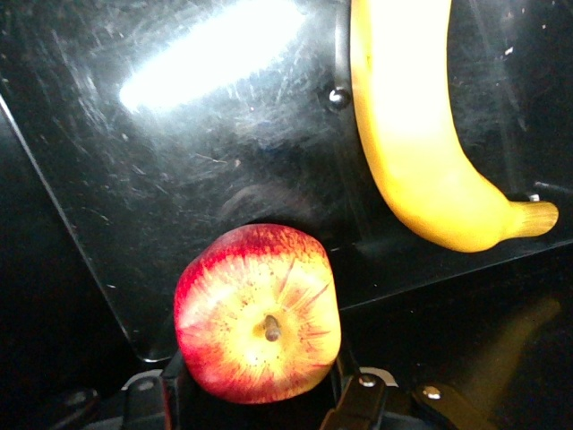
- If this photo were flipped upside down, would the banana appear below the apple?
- yes
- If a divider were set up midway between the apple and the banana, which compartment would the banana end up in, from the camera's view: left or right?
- right
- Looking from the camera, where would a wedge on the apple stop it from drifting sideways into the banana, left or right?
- right
